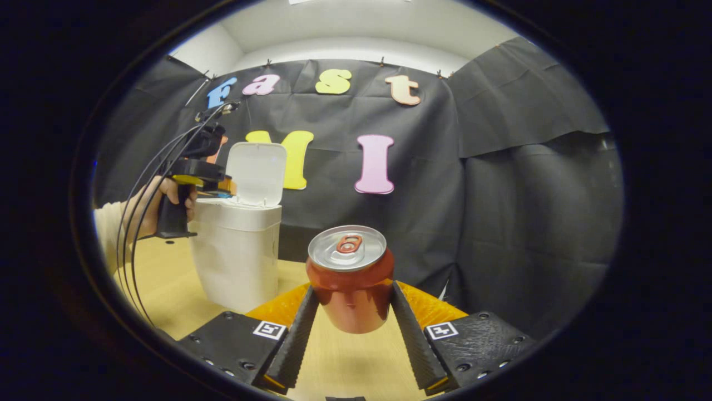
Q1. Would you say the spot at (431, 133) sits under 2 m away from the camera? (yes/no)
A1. yes

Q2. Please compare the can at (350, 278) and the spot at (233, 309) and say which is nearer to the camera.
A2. The can at (350, 278).

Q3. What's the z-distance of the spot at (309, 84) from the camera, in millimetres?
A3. 767 mm, roughly.

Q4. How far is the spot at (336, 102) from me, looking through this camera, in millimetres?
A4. The spot at (336, 102) sits about 778 mm away.

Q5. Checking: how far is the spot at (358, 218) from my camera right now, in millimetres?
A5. The camera is 748 mm from the spot at (358, 218).

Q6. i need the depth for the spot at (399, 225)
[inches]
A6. Roughly 29.8 in.

